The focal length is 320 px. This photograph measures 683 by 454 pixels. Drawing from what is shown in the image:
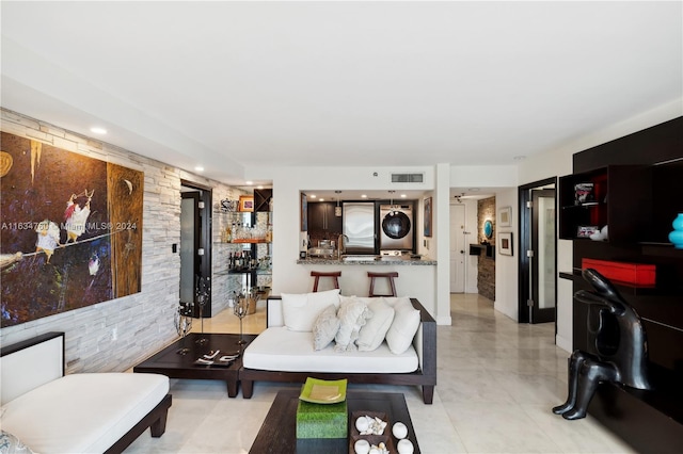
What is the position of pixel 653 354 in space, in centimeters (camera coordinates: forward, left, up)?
(255, -252, -103)

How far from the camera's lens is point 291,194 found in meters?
5.39

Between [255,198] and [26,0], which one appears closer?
[26,0]

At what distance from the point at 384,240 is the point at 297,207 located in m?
2.92

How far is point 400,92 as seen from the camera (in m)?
2.43

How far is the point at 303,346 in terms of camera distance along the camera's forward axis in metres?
2.92

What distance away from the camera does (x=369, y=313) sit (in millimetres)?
3016

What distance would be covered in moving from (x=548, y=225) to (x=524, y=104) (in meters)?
3.20

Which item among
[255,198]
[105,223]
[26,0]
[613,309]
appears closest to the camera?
[26,0]

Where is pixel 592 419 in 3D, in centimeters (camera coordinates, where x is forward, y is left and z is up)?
(250, -198, -152)

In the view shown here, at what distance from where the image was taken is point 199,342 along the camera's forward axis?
3.38m

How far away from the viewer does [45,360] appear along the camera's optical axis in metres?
2.24

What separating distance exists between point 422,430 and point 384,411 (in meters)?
0.61

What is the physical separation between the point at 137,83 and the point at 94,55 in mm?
365

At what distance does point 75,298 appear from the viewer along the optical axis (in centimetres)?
276

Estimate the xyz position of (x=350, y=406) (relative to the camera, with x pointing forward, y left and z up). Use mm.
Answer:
(2033, -58, -1154)

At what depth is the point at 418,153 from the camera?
4.42 metres

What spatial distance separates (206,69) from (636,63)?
2.79 m

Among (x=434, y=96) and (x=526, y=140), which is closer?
(x=434, y=96)

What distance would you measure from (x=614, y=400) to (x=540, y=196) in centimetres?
355

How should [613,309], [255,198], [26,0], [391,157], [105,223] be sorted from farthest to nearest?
[255,198], [391,157], [105,223], [613,309], [26,0]

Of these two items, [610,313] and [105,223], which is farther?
[105,223]

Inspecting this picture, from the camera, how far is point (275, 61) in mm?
2002
